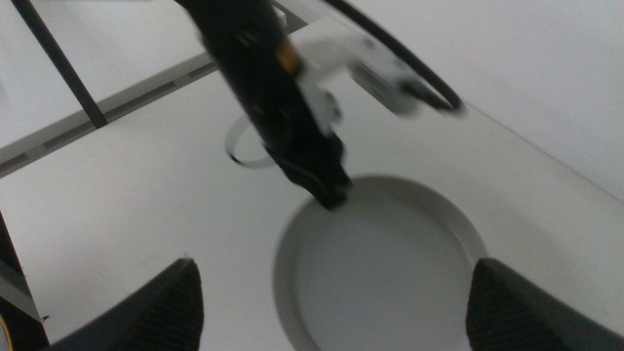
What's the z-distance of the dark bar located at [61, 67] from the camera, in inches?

That's 22.5in.

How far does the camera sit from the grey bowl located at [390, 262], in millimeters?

484mm, roughly.

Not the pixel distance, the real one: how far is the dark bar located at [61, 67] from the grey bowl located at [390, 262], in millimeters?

Around 479mm.

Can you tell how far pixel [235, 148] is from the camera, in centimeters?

It's roughly 61.3cm from the lens.

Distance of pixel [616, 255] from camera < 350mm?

Nope

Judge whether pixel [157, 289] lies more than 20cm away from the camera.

Nope

